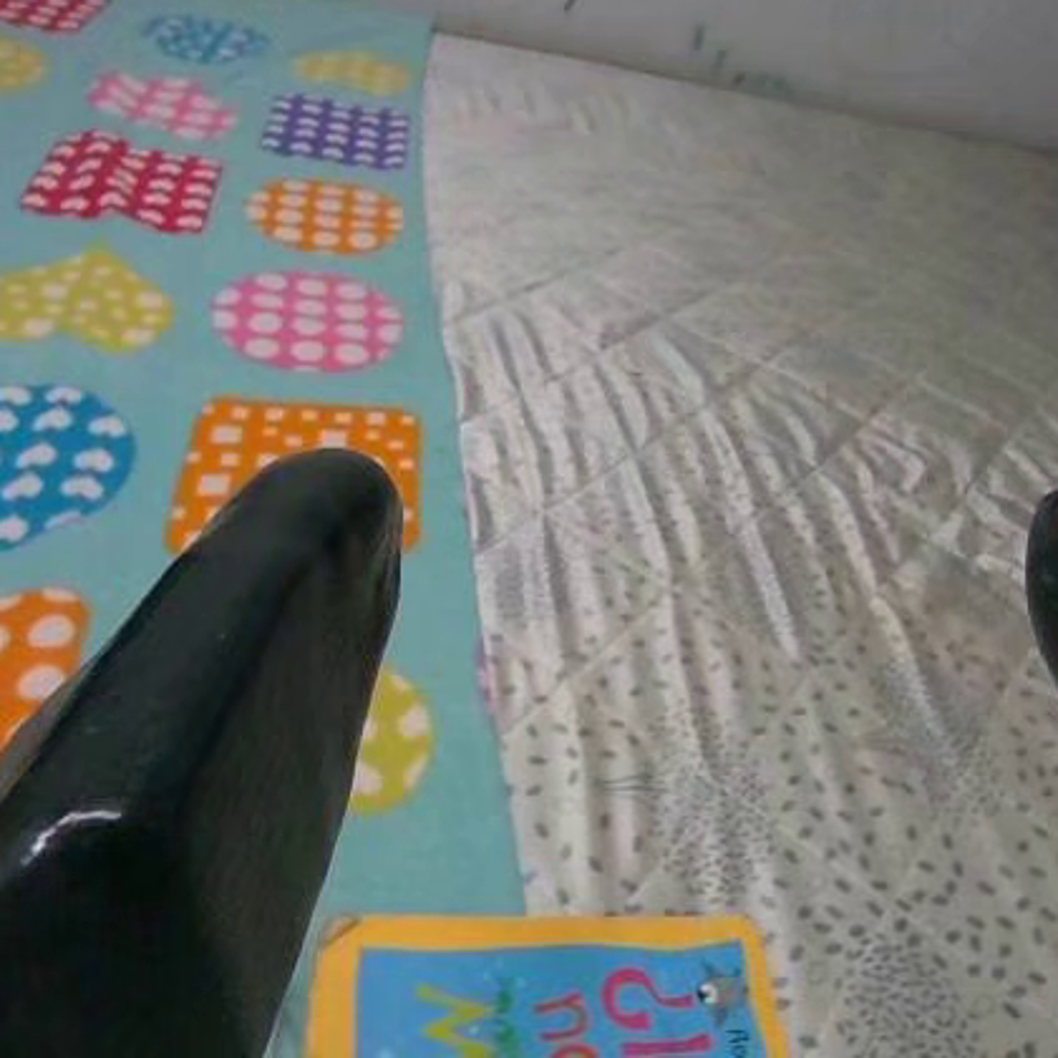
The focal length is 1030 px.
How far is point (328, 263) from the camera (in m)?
0.76
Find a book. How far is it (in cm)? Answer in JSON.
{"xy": [547, 991], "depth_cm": 38.2}
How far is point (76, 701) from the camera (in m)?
0.06
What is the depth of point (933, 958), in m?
0.44
